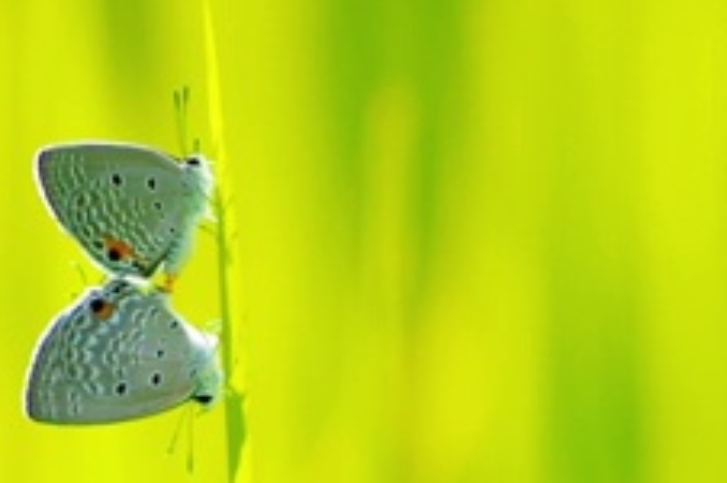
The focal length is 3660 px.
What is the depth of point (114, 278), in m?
0.29
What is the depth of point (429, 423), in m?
0.30
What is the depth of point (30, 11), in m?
0.31
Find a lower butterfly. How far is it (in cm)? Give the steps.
Pixel: (120, 359)
Opposite edges: (24, 381), (213, 342)
Size in the image = √((213 − 24)² + (381 − 342)²) = 193 px
Actual size ≈ 1.5 cm
Distance = focal length × actual size ÷ size in the image = 3660 × 1.5 ÷ 193 = 28.4 cm
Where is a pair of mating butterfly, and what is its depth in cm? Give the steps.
Pixel: (123, 307)
Opposite edges: (117, 420), (130, 146)
Size in the image = √((130 − 117)² + (420 − 146)²) = 274 px
Actual size ≈ 2.2 cm
Distance = focal length × actual size ÷ size in the image = 3660 × 2.2 ÷ 274 = 29.4 cm
